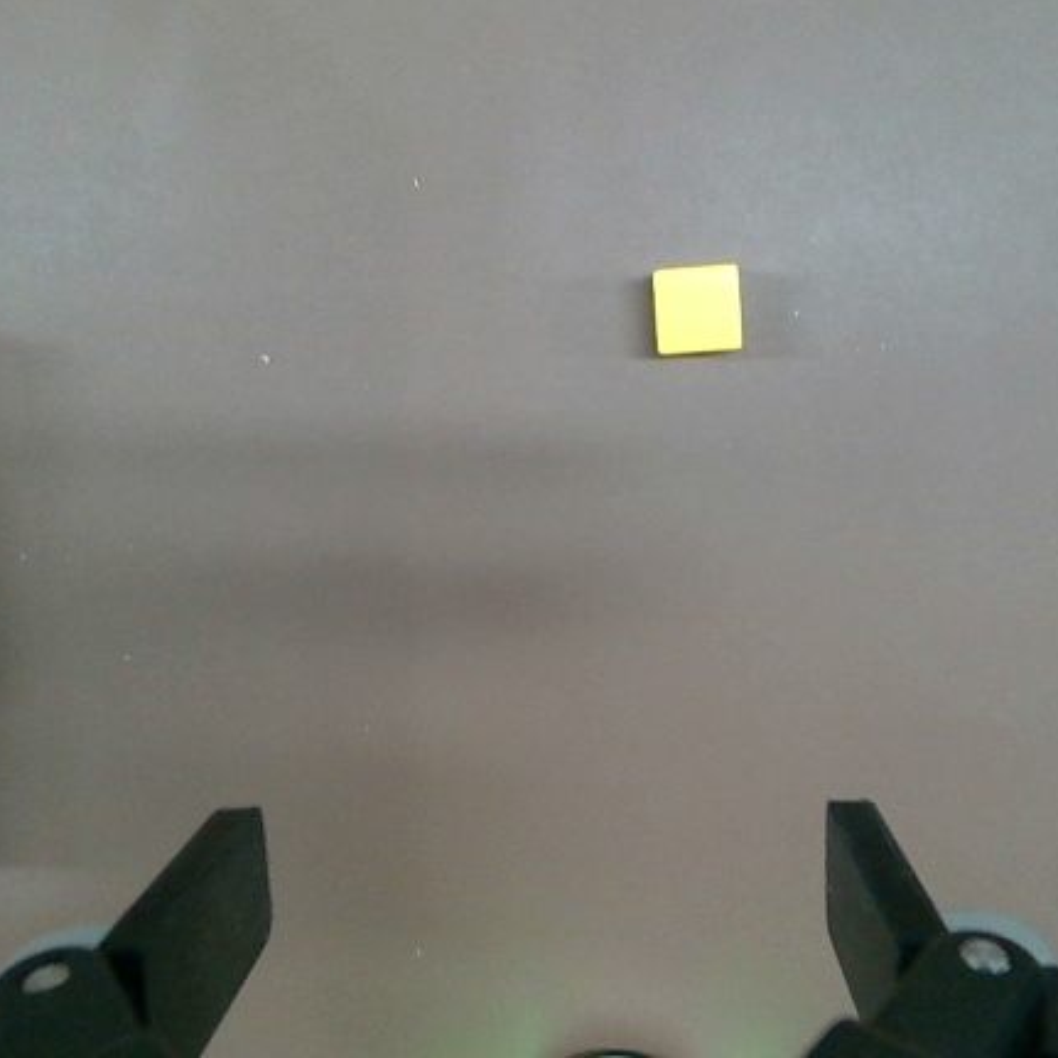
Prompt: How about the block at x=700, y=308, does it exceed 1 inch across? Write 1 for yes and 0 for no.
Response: 1

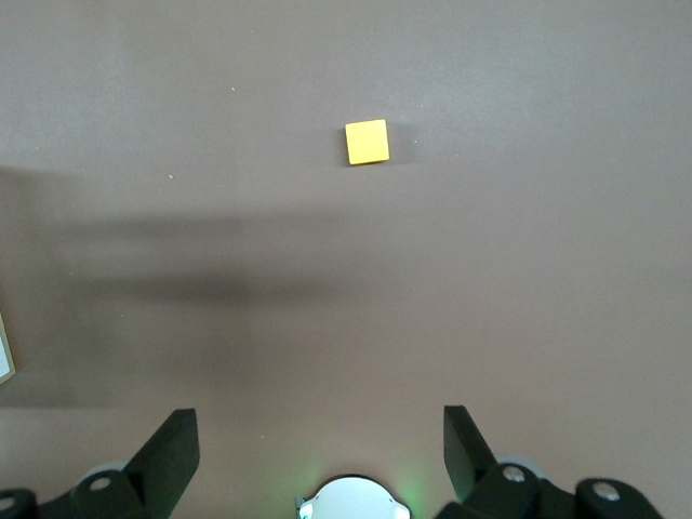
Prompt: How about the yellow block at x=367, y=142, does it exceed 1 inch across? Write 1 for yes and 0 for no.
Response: 1

